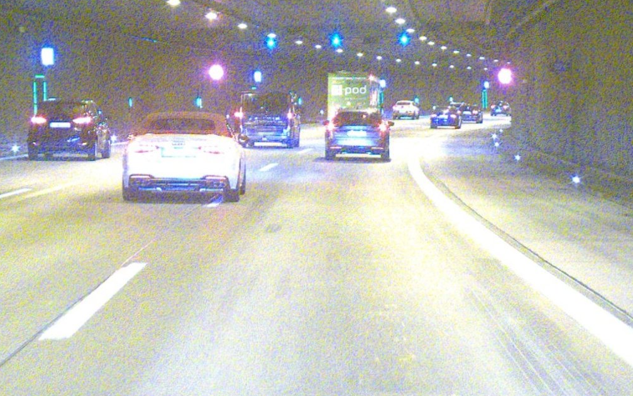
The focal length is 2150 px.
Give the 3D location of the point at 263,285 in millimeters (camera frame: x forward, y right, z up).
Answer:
(17924, -445, -719)

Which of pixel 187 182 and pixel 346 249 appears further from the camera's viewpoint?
pixel 187 182

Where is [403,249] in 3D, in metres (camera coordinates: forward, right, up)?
(22.68, 0.91, -0.53)

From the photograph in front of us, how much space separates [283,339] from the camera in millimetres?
13925

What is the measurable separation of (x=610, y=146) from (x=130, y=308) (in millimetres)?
32388

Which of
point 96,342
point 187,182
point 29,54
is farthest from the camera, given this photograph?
point 29,54

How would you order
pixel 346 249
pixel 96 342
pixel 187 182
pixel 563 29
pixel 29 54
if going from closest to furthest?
pixel 96 342 → pixel 346 249 → pixel 187 182 → pixel 563 29 → pixel 29 54

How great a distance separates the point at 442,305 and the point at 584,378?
4545 millimetres

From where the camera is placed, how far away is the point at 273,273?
63.3ft

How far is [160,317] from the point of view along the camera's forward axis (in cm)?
1531

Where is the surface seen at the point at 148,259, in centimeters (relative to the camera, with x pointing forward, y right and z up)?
(2083, -162, -58)

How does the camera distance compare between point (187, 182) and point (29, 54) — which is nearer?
point (187, 182)

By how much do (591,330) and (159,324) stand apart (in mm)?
2934

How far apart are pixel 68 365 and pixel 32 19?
55.7 m

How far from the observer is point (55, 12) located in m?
69.4

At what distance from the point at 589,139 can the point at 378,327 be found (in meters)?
39.2

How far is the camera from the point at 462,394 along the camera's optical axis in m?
11.3

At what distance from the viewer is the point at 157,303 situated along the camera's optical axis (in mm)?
16324

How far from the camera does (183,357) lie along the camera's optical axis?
12.9 meters

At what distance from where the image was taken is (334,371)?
12312 mm

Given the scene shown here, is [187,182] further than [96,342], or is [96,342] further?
[187,182]

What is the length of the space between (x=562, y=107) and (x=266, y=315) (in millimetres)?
46634

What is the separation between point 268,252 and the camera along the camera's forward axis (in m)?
22.1
